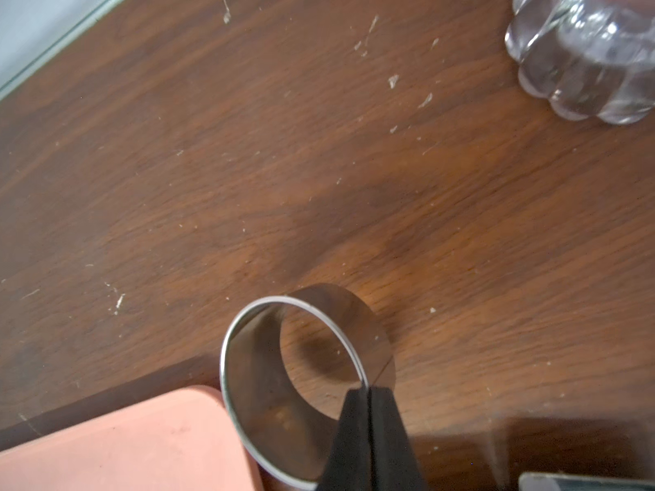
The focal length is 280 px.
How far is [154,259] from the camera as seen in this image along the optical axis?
0.21 m

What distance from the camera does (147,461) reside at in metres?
0.20

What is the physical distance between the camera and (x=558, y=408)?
11.8cm

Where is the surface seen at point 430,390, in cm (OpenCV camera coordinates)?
(5.4, 7.1, 13.7)

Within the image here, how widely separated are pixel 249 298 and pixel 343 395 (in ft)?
0.26

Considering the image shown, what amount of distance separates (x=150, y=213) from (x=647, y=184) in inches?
11.62

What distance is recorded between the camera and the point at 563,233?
0.408ft

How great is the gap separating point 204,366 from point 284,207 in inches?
4.34

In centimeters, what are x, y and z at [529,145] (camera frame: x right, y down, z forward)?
(10.5, -4.9, 13.3)

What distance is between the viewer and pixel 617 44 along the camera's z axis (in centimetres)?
10.7

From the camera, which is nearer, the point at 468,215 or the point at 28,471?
the point at 468,215

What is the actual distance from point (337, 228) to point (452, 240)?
65 mm

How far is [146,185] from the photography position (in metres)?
0.22

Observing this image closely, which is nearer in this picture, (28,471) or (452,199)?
(452,199)

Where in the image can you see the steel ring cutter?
(256,383)

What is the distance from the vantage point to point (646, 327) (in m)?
0.11

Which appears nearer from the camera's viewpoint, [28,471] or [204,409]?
[204,409]

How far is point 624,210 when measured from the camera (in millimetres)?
117
